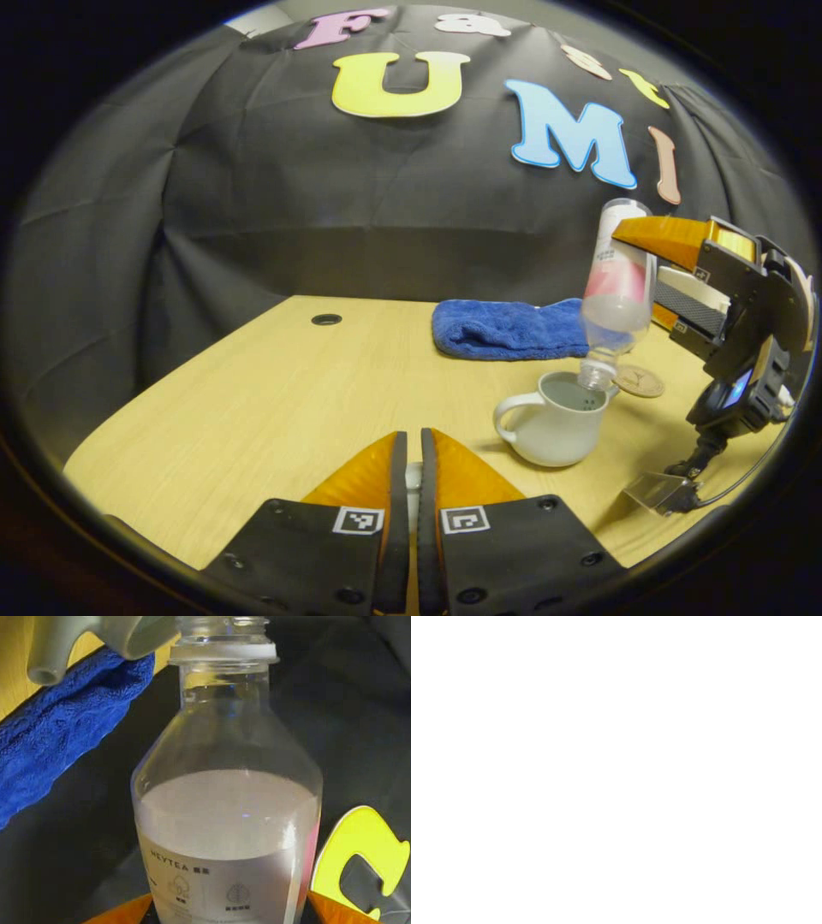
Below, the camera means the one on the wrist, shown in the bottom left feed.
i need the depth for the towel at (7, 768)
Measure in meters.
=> 0.256 m, roughly.
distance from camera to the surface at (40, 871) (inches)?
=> 17.3 in.
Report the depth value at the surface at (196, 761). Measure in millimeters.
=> 86 mm or so.
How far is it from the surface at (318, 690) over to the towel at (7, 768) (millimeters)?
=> ~600 mm
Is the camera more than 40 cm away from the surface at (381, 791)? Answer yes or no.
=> yes
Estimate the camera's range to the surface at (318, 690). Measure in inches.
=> 25.8 in from the camera.
